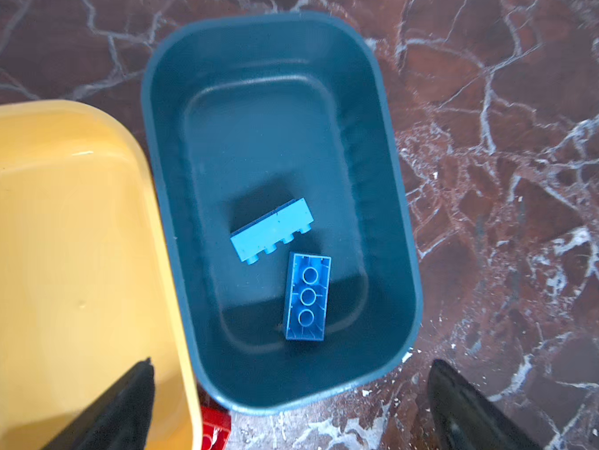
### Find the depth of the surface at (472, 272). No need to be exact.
31 centimetres from the camera.

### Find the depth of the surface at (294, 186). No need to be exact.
26 centimetres from the camera.

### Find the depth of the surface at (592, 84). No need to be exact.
34 centimetres from the camera.

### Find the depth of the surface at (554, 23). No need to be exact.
33 centimetres from the camera.

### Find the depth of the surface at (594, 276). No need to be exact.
34 centimetres from the camera.

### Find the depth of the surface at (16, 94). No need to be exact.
22 centimetres from the camera.

